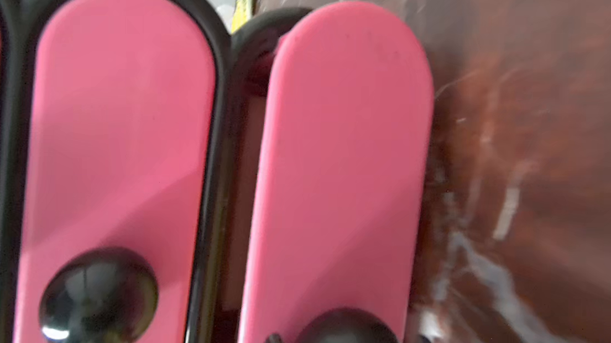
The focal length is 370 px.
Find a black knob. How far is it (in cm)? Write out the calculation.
Location: (99, 297)
Edge pixels: (62, 268), (135, 340)
Apparent size = √((135 − 62)² + (340 − 268)²) = 103 px
Actual size ≈ 2.8 cm
Distance from the camera = focal length × actual size / apparent size = 370 × 2.8 / 103 = 10.1 cm
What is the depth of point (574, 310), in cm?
8.0
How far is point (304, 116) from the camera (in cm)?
10.3
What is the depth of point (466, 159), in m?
0.11
